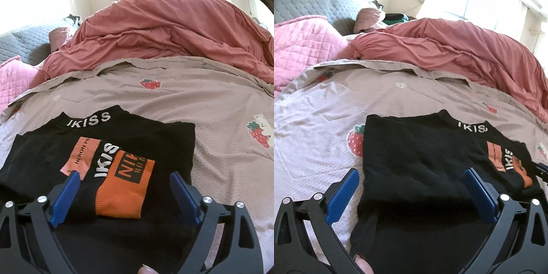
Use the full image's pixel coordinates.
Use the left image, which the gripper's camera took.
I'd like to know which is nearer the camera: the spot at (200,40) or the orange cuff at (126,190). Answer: The orange cuff at (126,190).
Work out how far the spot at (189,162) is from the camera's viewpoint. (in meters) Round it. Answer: 0.16 metres.
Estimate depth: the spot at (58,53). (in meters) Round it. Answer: 0.45 metres.
